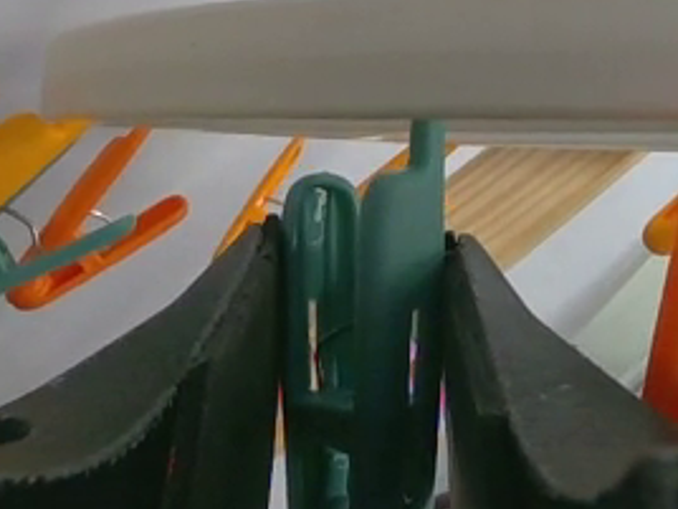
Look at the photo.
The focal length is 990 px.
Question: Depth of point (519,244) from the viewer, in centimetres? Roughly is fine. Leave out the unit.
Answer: 43

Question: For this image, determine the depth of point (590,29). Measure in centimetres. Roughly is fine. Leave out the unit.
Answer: 11

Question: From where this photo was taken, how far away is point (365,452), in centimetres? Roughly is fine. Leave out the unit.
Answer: 14

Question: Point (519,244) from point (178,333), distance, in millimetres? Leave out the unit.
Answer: 337

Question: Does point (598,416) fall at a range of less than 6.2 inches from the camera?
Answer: yes

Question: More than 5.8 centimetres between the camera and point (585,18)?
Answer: yes

